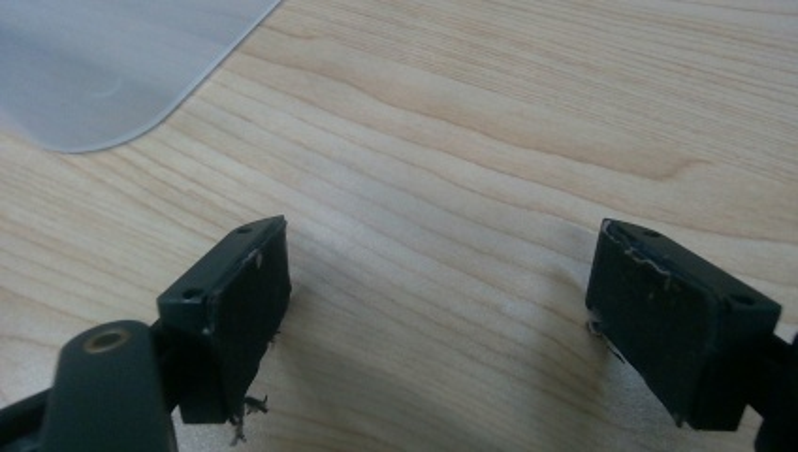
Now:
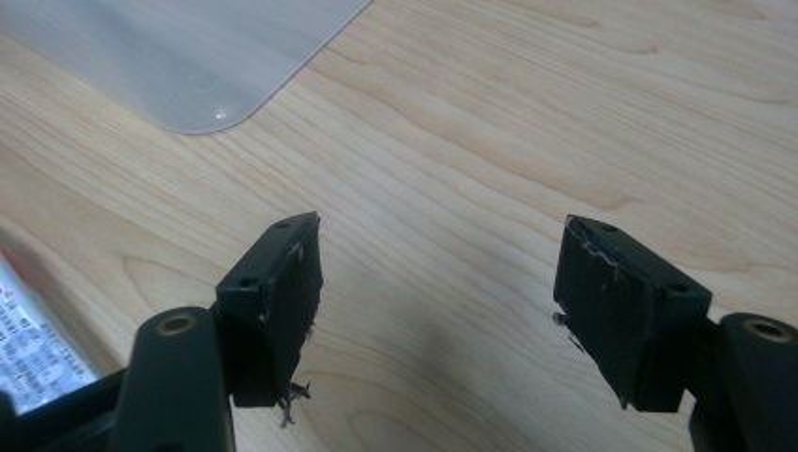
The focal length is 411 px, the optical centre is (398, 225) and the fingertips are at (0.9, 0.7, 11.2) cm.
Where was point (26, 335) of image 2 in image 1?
out of view
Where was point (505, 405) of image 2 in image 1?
out of view
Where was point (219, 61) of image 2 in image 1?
[124, 57]
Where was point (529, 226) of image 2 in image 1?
[558, 216]
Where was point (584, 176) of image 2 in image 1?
[621, 139]
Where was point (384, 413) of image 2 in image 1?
out of view
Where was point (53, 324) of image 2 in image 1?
out of view
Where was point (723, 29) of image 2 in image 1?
out of view
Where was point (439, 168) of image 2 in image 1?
[423, 154]
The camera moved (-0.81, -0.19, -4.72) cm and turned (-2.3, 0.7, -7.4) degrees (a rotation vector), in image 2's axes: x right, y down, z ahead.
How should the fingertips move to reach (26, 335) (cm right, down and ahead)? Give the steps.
Match in image 1: out of view, so can't triangulate
Depth ≈ 11.8 cm
Right of the camera = (x - centre x) × depth / focal length = (26 - 398) × 11.8 / 411 = -10.7 cm
Down from the camera = (y - centre y) × depth / focal length = (335 - 225) × 11.8 / 411 = 3.2 cm
Offset = (right, down, depth) - fingertips = (-10.7, 3.2, 11.8) - (0.9, 0.7, 11.2) = (-11.6, 2.5, 0.6) cm
Between the fingers? no
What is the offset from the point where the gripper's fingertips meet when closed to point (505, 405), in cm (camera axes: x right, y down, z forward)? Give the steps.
Match in image 1: out of view, so can't triangulate
Depth ≈ 13.3 cm
Right of the camera = (x - centre x) × depth / focal length = (505 - 398) × 13.3 / 411 = 3.5 cm
Down from the camera = (y - centre y) × depth / focal length = (405 - 225) × 13.3 / 411 = 5.8 cm
Offset = (right, down, depth) - fingertips = (3.5, 5.8, 13.3) - (0.9, 0.7, 11.2) = (2.6, 5.1, 2.1) cm
Between the fingers? no
